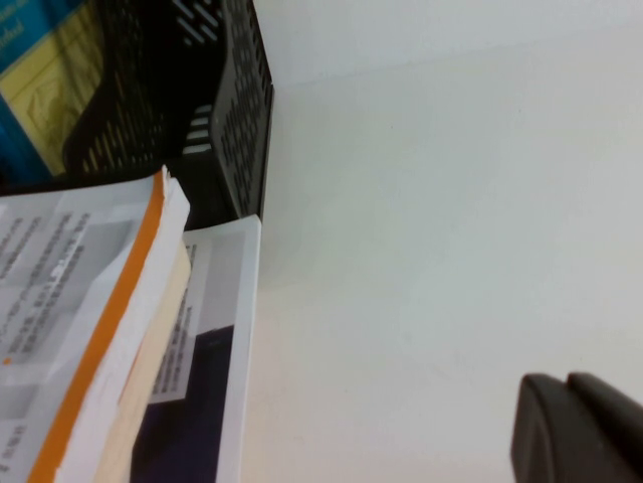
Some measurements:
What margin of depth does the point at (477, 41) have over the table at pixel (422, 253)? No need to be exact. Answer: 183 mm
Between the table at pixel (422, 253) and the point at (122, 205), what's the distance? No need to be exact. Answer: 187 mm
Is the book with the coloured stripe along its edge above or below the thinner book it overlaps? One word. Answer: Above
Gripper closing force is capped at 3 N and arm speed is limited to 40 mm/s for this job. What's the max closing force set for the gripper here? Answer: The gripper closing force is capped at 3 N.
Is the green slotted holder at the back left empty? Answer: The slotted holder is black, not green, and it has a blue and yellow item in it.
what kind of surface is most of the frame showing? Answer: Plain white tabletop
